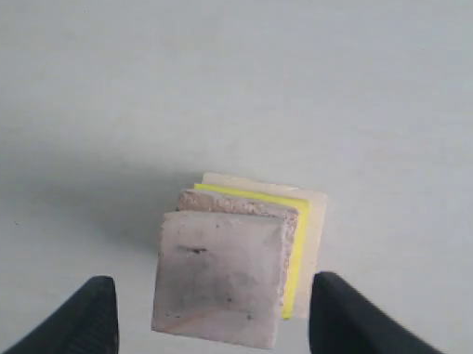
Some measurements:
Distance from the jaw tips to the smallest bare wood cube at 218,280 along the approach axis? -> That'd be 2.2 centimeters.
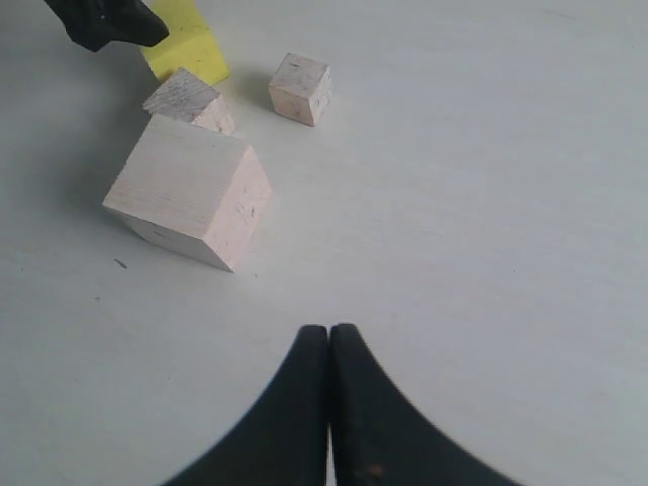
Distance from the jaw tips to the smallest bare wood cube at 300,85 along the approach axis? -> That'd be 33.2 centimeters.
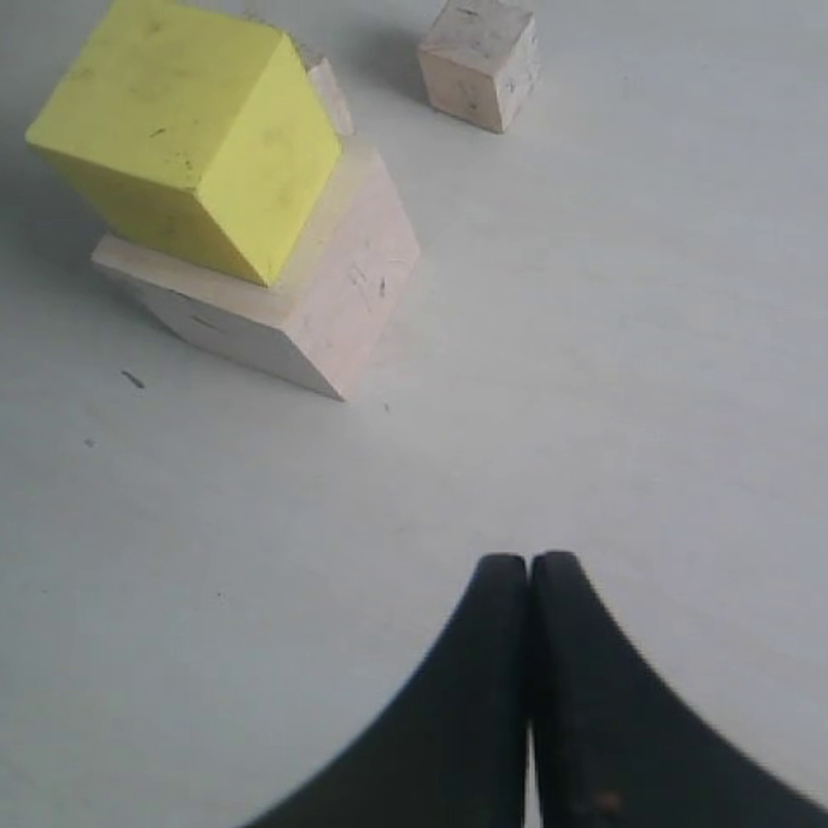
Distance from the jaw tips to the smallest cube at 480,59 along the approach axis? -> That'd be 29.9 centimeters.
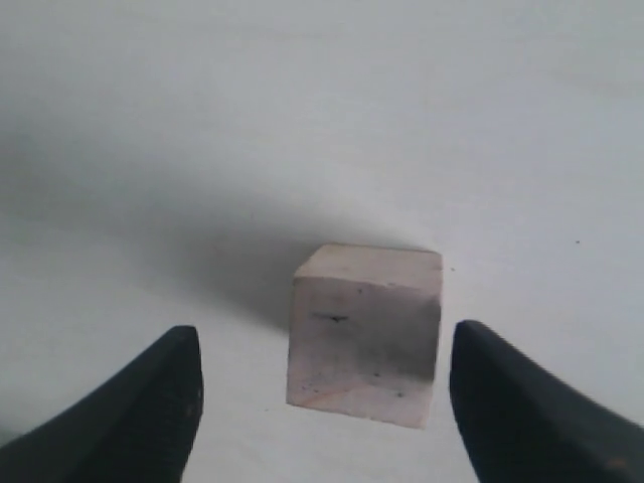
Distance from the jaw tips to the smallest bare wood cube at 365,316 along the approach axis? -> That'd be 0.9 centimeters.
